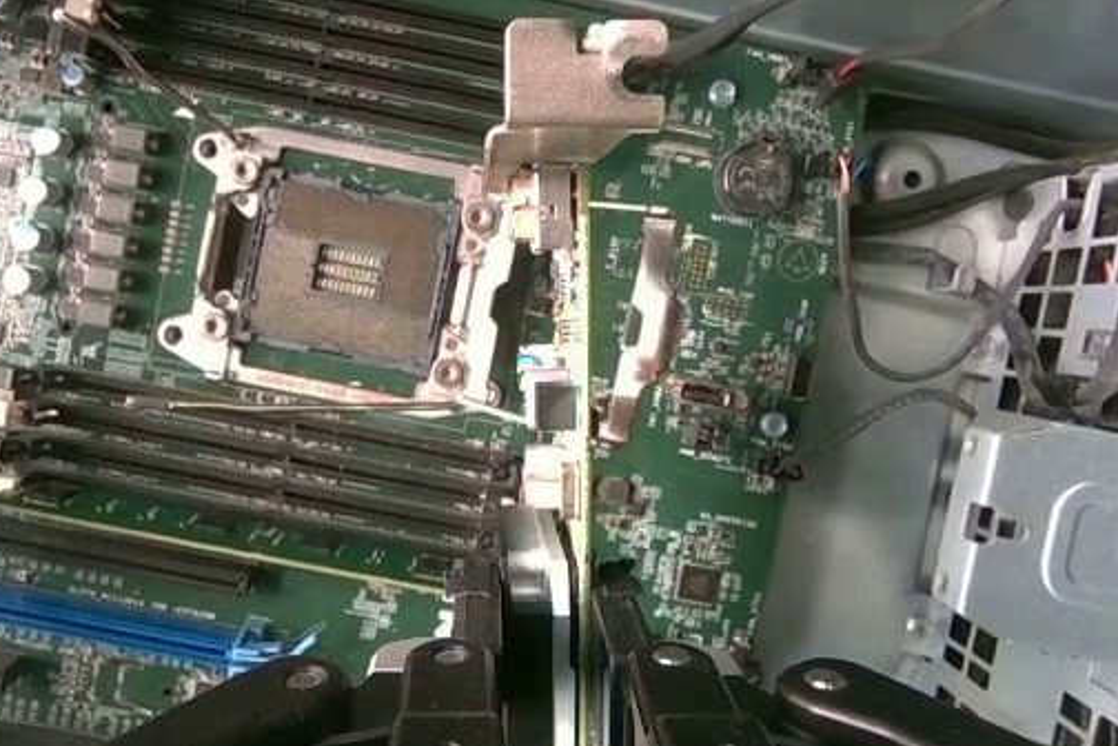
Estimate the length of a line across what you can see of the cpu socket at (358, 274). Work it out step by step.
True span ≈ 8.6 cm
Endpoints: (202, 244), (492, 301)
Span in the image = √((492 - 202)² + (301 - 244)²) = 296 px
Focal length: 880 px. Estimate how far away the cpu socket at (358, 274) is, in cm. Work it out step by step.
Depth = focal length · true span / span in the image = 880 · 8.6 / 296 = 25.6 cm
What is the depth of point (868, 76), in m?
0.263
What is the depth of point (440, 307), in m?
0.257
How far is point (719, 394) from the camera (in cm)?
25.2
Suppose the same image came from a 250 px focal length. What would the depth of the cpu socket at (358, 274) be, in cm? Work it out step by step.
Depth = focal length · true span / span in the image = 250 · 8.6 / 296 = 7.3 cm
